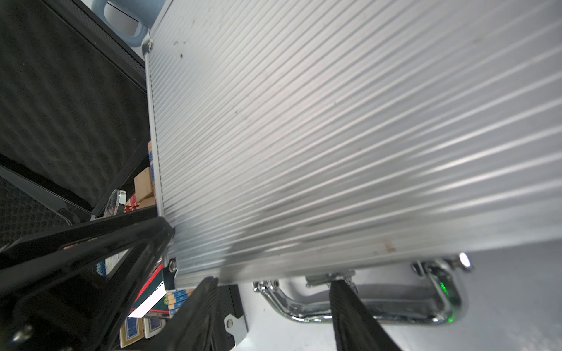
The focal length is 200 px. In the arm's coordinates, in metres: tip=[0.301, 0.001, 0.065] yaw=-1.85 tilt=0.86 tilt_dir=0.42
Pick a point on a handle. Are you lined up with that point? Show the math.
Handle: at (404, 311)
Where the gripper would land if lowered straight down: (275, 287)
Error right in the image ≈ 0.048 m
Error up in the image ≈ -0.014 m
Image right, in the arm's axes = (cos(yaw), sin(yaw)) = (cos(-1.85), sin(-1.85)) = (-0.276, -0.961)
Image up, in the arm's axes = (-sin(yaw), cos(yaw)) = (0.961, -0.276)
Move = error right · image right + error up · image up = 0.048 · (-0.276, -0.961) + (-0.014) · (0.961, -0.276) = (-0.027, -0.042) m
Target = tip + move = (0.301, 0.001) + (-0.027, -0.042) = (0.274, -0.041) m
Length of the move = √((-0.027)² + (-0.042)²) = 0.050 m
Lined up (within 0.02 m)? 0.050 ≥ 0.02, so no
